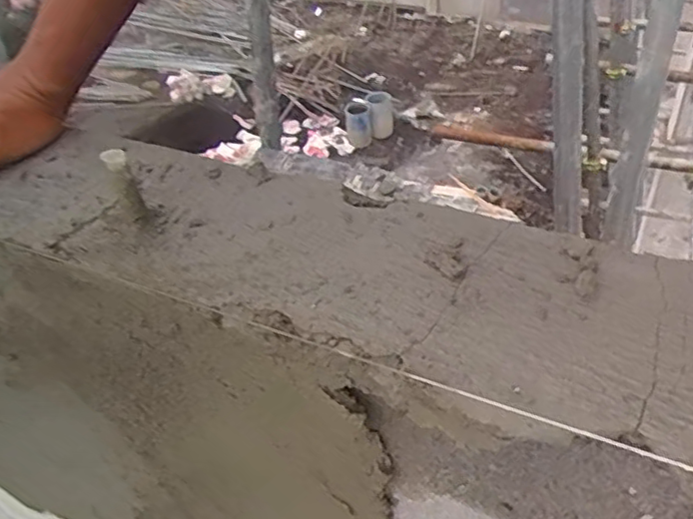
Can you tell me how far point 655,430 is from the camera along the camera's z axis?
247 mm

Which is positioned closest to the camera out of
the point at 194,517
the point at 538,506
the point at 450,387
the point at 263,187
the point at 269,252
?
the point at 450,387

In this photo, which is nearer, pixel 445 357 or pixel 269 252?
pixel 445 357

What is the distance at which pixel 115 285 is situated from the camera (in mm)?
332

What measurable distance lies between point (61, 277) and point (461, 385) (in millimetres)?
217

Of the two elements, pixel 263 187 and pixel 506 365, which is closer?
pixel 506 365

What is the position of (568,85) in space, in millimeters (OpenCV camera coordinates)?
(374, -293, 1108)

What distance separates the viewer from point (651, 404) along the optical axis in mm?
253

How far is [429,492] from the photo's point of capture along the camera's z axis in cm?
33.7

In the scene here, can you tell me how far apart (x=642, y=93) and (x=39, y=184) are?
38.70 inches

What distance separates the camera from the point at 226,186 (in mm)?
381

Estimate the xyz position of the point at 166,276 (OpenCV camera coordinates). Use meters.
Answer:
(-0.089, 0.009, 0.327)

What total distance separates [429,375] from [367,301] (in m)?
0.049

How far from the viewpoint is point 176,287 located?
321mm

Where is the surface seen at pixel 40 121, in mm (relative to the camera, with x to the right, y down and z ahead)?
(-192, -87, 413)

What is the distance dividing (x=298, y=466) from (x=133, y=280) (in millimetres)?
135

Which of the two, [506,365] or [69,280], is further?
[69,280]

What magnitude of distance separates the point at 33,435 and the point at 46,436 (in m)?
0.028

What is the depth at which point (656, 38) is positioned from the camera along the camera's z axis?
104.9 cm

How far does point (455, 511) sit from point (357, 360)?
0.366 feet

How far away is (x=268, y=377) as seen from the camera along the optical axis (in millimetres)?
316

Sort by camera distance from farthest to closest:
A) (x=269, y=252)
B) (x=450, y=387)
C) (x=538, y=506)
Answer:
(x=269, y=252), (x=538, y=506), (x=450, y=387)

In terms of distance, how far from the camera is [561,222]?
1.237m
